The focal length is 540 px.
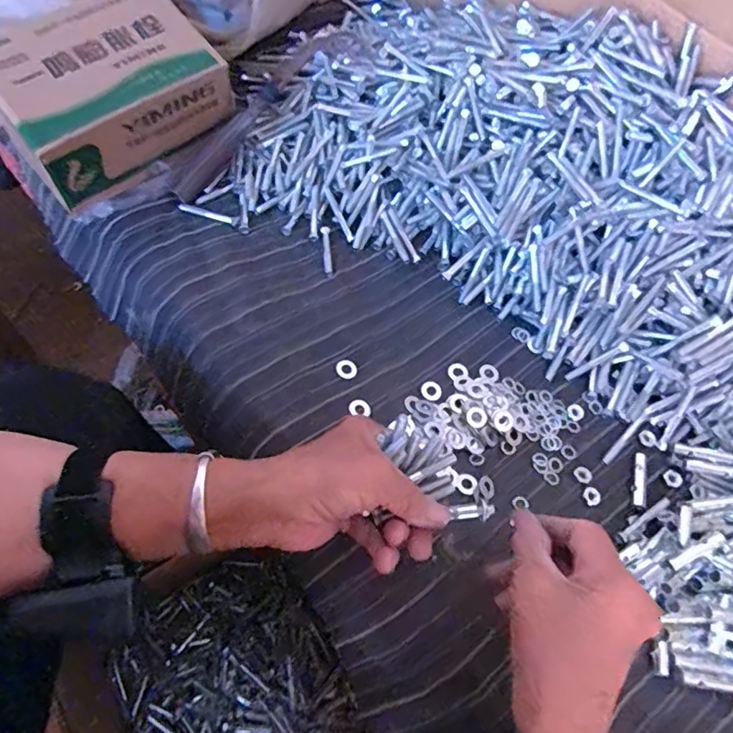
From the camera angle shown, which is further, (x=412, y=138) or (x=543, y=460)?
(x=412, y=138)

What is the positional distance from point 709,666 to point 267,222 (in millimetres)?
493

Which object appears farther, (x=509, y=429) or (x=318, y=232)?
(x=318, y=232)

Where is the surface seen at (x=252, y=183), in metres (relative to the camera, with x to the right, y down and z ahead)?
(-0.110, -0.176, 0.520)

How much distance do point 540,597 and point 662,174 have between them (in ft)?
1.207

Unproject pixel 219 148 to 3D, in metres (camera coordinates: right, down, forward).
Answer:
(-0.140, -0.206, 0.508)

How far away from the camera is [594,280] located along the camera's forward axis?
479 millimetres

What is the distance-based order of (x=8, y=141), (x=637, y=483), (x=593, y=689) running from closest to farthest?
(x=593, y=689), (x=637, y=483), (x=8, y=141)

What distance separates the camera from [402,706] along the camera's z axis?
2.200 feet

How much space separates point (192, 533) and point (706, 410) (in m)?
0.416

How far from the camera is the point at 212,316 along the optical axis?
44.4cm

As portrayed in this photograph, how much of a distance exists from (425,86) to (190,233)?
0.869 ft

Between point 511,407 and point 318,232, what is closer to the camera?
point 511,407

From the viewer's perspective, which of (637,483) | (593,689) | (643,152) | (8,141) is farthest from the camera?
(8,141)

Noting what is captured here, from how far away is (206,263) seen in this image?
0.466 meters

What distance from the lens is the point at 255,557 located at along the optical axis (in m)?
0.756

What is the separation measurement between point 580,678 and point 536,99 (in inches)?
17.60

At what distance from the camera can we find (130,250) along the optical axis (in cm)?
48.2

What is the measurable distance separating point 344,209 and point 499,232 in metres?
0.148

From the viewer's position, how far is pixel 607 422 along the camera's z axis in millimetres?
467

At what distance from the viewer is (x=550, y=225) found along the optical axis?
1.590 feet

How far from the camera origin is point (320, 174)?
528 millimetres

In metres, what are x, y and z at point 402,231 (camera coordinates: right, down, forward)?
(0.033, -0.129, 0.520)
